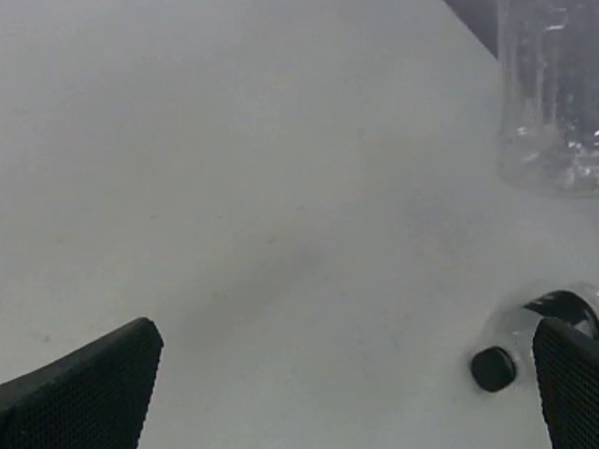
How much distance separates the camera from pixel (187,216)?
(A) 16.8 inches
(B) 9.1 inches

A

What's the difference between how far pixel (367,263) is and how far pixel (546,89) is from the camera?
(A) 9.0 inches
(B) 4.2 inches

A

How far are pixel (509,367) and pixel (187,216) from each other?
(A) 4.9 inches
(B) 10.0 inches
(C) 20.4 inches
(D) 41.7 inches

B

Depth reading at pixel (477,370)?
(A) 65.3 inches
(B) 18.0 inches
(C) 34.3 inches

B

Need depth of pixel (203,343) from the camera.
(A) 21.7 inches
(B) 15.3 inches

B

